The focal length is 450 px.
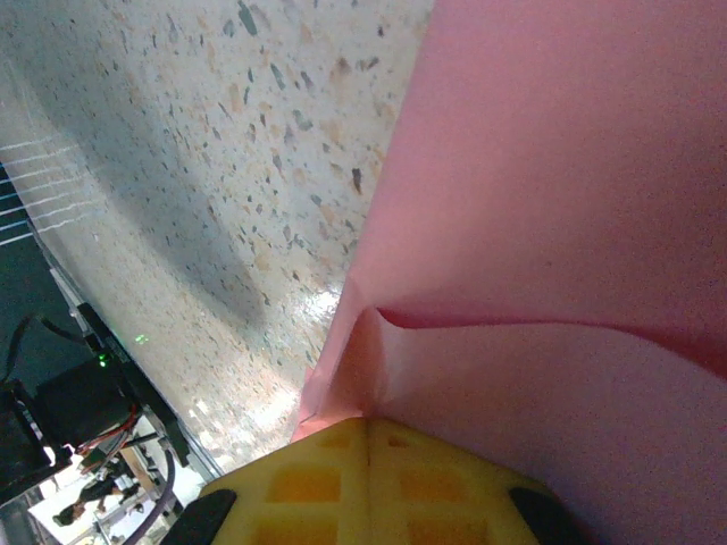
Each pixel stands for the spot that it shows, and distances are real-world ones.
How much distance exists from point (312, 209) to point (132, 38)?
2.50 inches

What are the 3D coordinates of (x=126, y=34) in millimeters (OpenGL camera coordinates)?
(-54, 55, -99)

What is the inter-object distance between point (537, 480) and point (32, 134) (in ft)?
0.99

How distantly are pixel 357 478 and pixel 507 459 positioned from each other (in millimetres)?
23

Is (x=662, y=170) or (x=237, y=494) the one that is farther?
(x=237, y=494)

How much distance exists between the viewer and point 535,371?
5.5 cm

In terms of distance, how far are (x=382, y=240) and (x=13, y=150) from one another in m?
0.41

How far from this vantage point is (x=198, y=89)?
8.6 centimetres

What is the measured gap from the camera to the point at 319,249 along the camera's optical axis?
0.08 metres

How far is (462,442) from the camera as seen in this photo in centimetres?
7.2

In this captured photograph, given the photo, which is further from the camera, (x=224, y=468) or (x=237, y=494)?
(x=224, y=468)

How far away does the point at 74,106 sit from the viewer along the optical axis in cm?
15.8

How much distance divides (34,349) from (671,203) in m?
0.80

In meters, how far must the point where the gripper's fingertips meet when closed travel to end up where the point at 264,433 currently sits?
0.09

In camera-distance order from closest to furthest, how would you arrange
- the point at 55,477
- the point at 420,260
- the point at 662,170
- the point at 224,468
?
the point at 662,170 → the point at 420,260 → the point at 224,468 → the point at 55,477

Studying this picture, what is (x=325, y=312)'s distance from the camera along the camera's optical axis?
89 mm

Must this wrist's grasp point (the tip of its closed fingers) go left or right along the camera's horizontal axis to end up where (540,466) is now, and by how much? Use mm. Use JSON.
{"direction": "right", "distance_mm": 23}

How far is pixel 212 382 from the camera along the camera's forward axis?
0.19m

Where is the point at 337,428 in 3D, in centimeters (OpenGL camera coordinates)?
(-0.5, -2.9, -8.4)

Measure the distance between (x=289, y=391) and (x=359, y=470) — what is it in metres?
0.06

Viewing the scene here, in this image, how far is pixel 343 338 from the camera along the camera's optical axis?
0.09m

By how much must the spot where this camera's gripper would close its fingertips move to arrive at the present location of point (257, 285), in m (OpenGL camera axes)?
(-0.027, 0.033, -0.014)

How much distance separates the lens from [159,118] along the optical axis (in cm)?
10.6

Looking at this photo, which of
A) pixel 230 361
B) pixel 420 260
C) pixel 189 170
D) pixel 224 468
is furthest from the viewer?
pixel 224 468

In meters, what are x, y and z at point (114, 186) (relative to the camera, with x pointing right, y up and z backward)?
(-0.095, 0.034, -0.167)

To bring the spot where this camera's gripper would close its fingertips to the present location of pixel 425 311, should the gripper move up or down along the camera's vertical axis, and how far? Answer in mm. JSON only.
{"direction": "up", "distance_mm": 30}

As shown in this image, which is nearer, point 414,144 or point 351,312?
point 414,144
